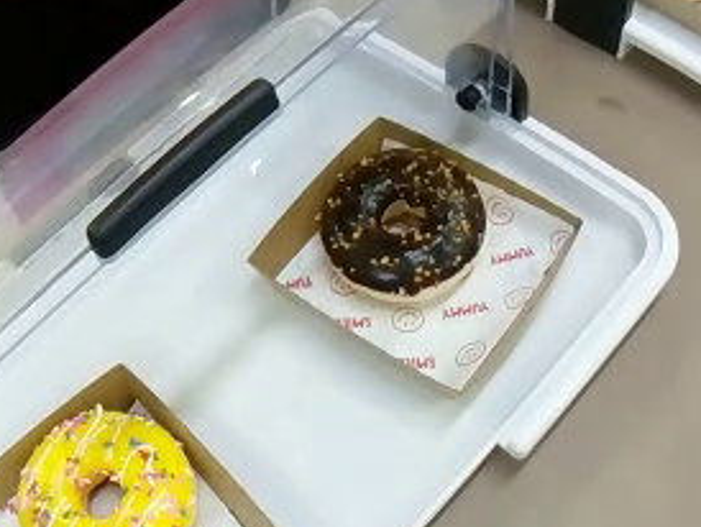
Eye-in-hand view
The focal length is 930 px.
In this picture, how far from the camera is the yellow donut at x=106, y=497?
A. 466 millimeters
B. 789 millimeters
Answer:
A.
Is pixel x=269, y=487 nearer to the camera than pixel x=431, y=116, or the other way round?
A. pixel x=431, y=116
B. pixel x=269, y=487
Answer:
B.
What's the range from the camera to pixel x=669, y=456?
A. 219 millimeters
B. 472 millimeters
C. 102 millimeters
Answer:
B.
Can you tell how far pixel x=625, y=162 is from the camera?
A. 574 millimeters
B. 1258 millimeters
Answer:
A.
How far into the scene is pixel x=653, y=418, counting from the camera?
A. 484 millimeters
B. 143 millimeters
C. 263 millimeters
Answer:
A.
What depth would a depth sensor at the camera report for pixel x=34, y=113?
A. 367 millimeters
B. 880 millimeters
C. 568 millimeters
Answer:
B.
Quick one: depth of pixel x=85, y=413?
A. 1431 millimeters
B. 468 millimeters
C. 818 millimeters
Answer:
B.
What's the straight distance from the yellow donut at x=106, y=497 over to pixel x=669, y=456?
A. 753 millimeters
B. 302 millimeters
C. 192 millimeters
D. 477 millimeters
Answer:
B.
